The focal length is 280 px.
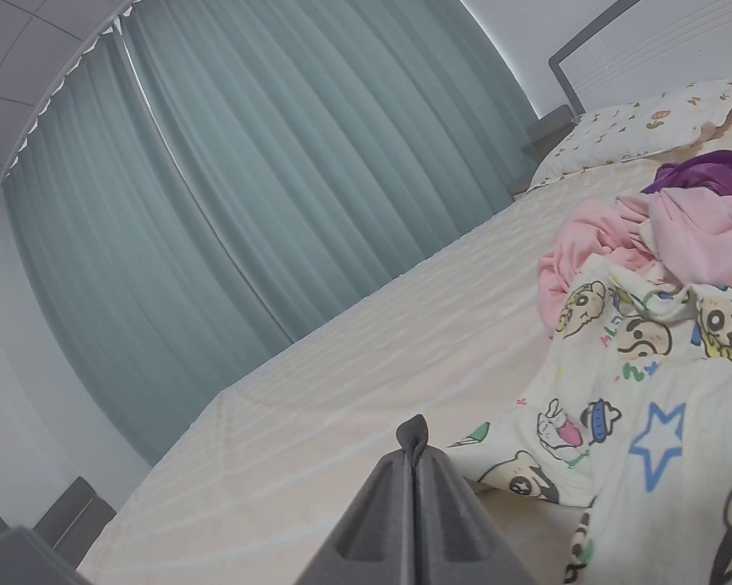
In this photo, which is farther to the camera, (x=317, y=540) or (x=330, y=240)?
(x=330, y=240)

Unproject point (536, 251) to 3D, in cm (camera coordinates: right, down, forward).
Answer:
(28.3, -7.2, 42.1)

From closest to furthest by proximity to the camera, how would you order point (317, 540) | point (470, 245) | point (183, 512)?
1. point (317, 540)
2. point (183, 512)
3. point (470, 245)

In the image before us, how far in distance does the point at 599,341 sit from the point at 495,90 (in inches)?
63.67

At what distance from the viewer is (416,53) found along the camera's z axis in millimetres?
1166

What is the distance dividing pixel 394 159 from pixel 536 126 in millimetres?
765

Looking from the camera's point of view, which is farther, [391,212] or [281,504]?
[391,212]

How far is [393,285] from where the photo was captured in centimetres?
94.0

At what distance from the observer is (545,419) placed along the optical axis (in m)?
0.13

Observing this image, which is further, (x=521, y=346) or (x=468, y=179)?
(x=468, y=179)

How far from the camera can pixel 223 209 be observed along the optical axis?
132.6 centimetres

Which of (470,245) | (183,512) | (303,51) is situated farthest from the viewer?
(303,51)

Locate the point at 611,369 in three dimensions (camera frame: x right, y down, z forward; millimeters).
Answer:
(113, 35, 99)

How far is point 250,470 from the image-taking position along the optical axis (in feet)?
1.13

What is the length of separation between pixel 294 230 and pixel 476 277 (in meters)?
1.04

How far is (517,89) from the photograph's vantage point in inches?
45.96

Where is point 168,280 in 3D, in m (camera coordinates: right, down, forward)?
(-1.082, -0.072, 1.409)

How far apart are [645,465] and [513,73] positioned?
5.712 feet

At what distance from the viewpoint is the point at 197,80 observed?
46.93 inches

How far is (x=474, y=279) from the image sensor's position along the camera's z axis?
494 millimetres

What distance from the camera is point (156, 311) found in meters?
1.45

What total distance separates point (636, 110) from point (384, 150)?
1.02 meters

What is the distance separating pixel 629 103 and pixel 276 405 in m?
1.39
